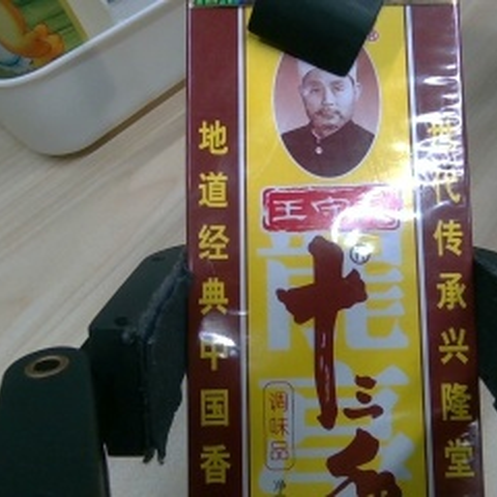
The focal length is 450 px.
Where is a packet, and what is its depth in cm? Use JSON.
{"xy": [334, 394], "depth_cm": 7.7}
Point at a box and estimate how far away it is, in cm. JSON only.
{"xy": [61, 104], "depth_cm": 19.4}
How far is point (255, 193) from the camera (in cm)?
8.5
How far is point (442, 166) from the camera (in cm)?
8.5
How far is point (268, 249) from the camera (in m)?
0.083
